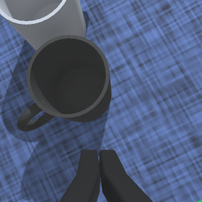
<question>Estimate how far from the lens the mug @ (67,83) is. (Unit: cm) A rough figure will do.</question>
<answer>31 cm</answer>
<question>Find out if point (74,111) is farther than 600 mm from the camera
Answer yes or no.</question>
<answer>no</answer>
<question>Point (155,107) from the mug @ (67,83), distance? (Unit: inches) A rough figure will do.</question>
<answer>4 in</answer>
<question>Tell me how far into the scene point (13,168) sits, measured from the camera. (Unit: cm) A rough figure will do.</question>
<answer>31 cm</answer>
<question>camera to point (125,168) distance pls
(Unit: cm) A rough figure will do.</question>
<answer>30 cm</answer>
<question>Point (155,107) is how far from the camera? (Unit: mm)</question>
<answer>306 mm</answer>
